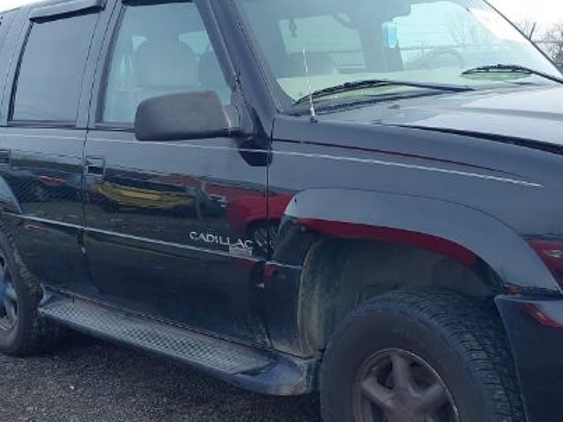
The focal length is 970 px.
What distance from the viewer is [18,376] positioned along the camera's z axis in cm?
527

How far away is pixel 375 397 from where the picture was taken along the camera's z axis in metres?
3.14

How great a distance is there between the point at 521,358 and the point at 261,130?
132 cm

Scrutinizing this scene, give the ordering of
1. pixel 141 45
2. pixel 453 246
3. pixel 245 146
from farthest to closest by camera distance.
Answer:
pixel 141 45 > pixel 245 146 > pixel 453 246

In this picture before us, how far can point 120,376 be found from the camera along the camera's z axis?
511 centimetres

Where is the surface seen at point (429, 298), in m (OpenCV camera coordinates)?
(0.46, 0.27, 2.98)

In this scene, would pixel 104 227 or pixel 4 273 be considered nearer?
pixel 104 227

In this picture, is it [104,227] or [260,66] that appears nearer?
[260,66]

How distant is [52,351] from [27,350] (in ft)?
0.51

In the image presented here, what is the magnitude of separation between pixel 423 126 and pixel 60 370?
9.79ft

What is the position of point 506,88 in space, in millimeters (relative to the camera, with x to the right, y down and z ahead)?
(885, -480, 3817)

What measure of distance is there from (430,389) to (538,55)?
82.4 inches

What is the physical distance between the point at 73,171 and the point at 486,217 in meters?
2.32

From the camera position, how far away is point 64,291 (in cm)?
495

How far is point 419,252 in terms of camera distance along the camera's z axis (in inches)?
127

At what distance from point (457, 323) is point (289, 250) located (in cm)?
75

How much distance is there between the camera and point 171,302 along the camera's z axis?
160 inches

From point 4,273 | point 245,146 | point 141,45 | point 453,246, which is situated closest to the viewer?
point 453,246

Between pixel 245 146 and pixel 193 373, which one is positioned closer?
pixel 245 146

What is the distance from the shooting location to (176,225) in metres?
3.87

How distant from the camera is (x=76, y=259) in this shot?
4630mm

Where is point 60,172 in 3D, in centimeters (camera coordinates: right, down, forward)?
(-101, -17, 459)

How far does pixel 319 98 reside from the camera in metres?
3.56
